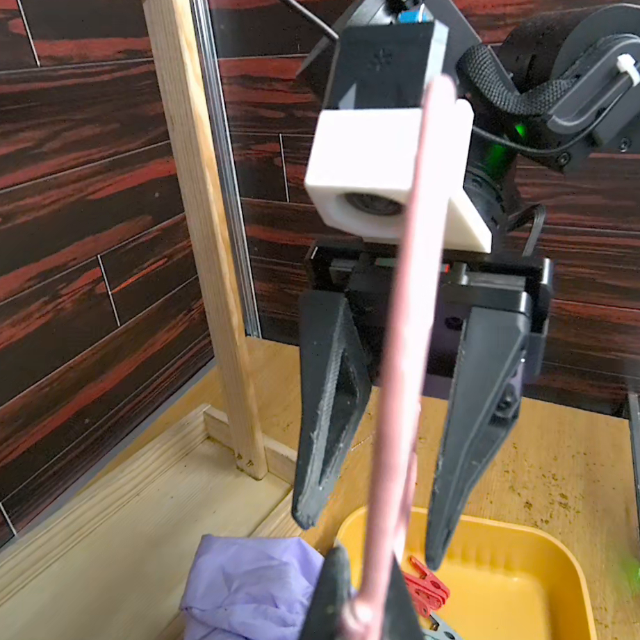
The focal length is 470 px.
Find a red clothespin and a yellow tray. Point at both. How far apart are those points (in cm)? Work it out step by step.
Red clothespin: at (429, 591), depth ≈ 48.8 cm
Yellow tray: at (517, 609), depth ≈ 47.7 cm
Difference across the image ≈ 8.9 cm
Depth difference = 48.8 - 47.7 = 1.1 cm
Total distance = √(difference across the image² + depth difference²) = √(8.9² + 1.1²) = 9.0 cm
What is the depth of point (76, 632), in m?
0.476
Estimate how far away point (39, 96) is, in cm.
54.9
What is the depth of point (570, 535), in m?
0.550
